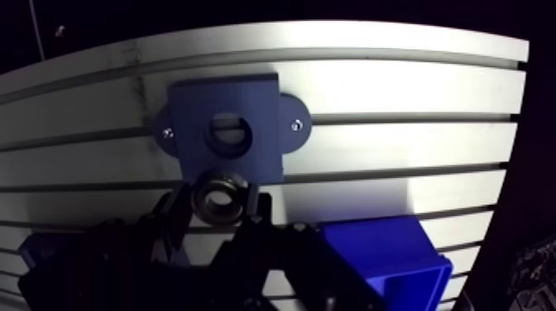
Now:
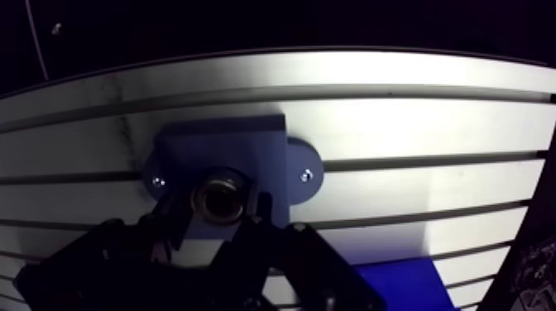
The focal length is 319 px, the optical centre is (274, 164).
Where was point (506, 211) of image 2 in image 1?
[485, 172]
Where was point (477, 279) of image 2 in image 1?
[465, 244]
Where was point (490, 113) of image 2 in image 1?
[459, 76]
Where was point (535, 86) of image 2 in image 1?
[500, 53]
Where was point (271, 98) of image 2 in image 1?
[267, 59]
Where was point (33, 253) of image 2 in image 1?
[42, 220]
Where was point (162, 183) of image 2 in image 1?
[171, 134]
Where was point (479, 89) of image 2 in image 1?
[447, 55]
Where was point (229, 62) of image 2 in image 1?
[232, 30]
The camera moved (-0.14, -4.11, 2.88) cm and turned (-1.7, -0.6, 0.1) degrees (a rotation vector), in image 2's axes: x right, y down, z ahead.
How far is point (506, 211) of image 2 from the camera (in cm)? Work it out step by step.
Same point in image 1: (485, 172)
Lens distortion: too large to triangulate
Estimated depth ≈ 22.6 cm
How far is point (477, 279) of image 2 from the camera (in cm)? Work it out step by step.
Same point in image 1: (465, 244)
Lens distortion: too large to triangulate
Estimated depth ≈ 27.4 cm
